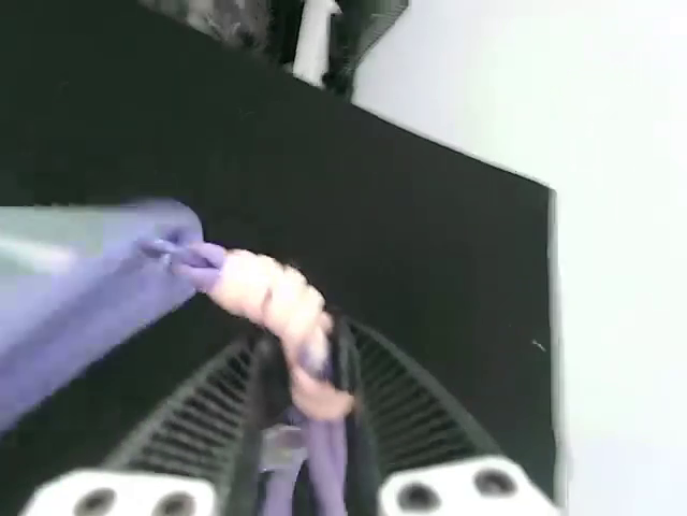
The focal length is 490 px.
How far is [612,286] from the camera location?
519 millimetres

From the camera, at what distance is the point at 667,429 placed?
0.48 meters

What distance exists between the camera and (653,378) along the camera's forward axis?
1.631 ft

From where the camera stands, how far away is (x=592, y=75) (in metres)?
0.57

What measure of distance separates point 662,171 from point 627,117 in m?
0.07

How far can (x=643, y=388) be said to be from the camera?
19.44 inches

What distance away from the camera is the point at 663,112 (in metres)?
0.54

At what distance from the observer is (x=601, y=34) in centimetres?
58.2

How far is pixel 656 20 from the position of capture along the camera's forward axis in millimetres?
547

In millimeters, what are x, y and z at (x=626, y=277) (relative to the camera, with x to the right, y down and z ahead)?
(307, 26, 523)

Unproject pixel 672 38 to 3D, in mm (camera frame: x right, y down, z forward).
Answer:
(370, -238, 537)
